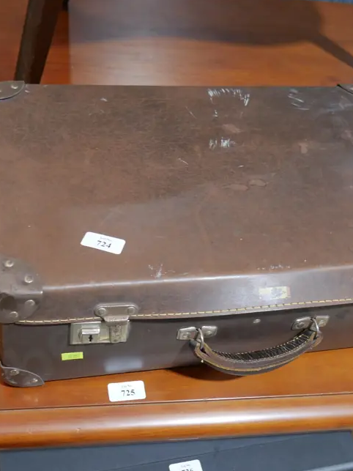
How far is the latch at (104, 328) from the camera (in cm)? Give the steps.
Endpoints: (70, 325), (130, 322)
True size ≈ 5.7 cm
Size in pixels = √((130 - 70)² + (325 - 322)²) = 60 px
Focal length ≈ 610 px
Distance = focal length × true size / size in pixels = 610 × 5.7 / 60 = 58.0 cm
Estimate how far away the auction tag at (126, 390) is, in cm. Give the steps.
Endpoints: (107, 393), (145, 390)
True size ≈ 4.0 cm
Size in pixels = √((145 - 107)² + (393 - 390)²) = 38 px
Distance = focal length × true size / size in pixels = 610 × 4.0 / 38 = 64.2 cm
